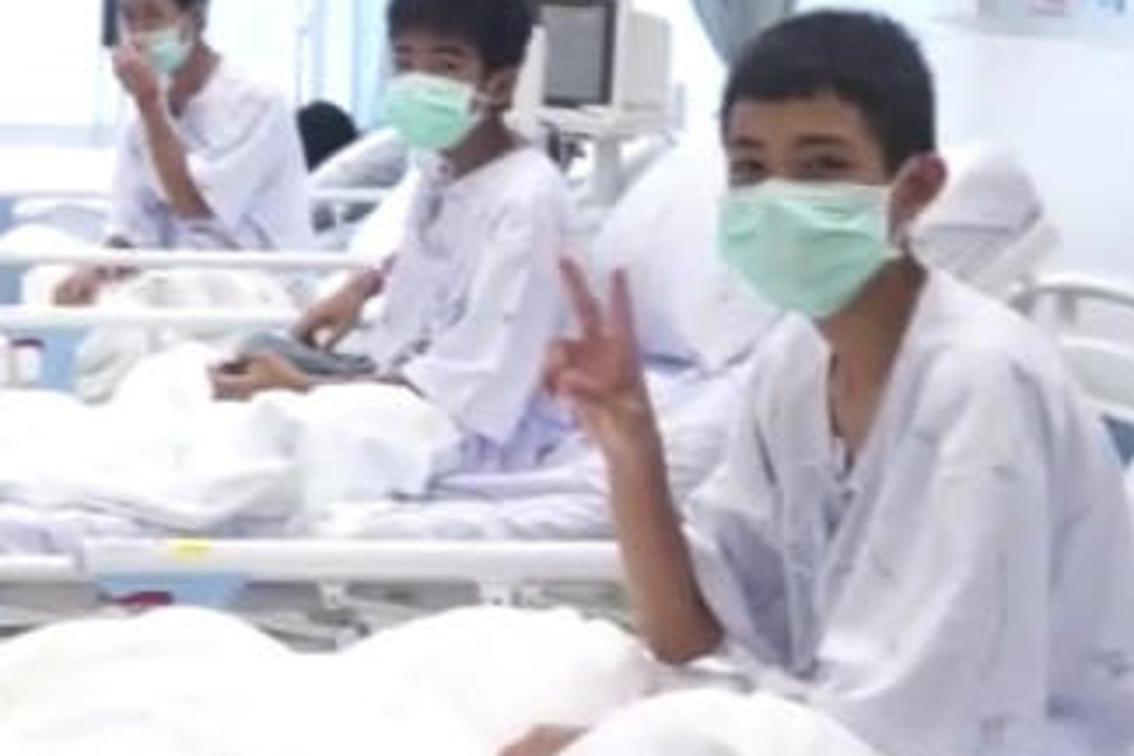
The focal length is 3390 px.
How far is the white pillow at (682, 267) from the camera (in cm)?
509.0
